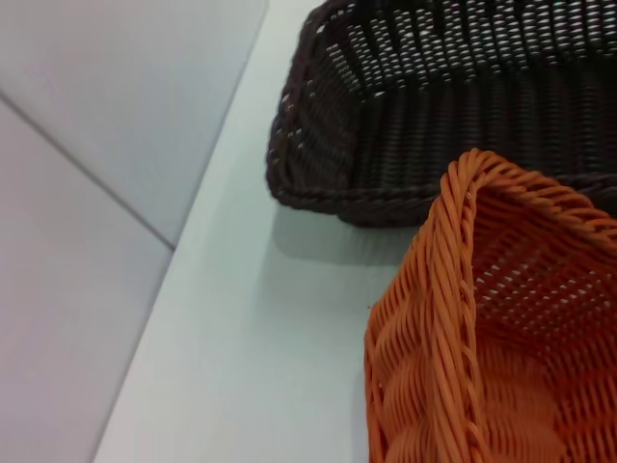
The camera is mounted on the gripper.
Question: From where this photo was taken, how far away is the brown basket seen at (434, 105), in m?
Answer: About 0.534 meters.

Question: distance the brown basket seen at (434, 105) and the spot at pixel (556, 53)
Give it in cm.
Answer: About 10.6 centimeters.

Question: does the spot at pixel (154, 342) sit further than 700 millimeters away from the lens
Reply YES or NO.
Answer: NO.

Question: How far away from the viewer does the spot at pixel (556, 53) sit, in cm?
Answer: About 49.0 centimeters.

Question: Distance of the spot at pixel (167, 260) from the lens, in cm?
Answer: About 59.4 centimeters.

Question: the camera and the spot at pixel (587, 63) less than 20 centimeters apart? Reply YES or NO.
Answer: NO.

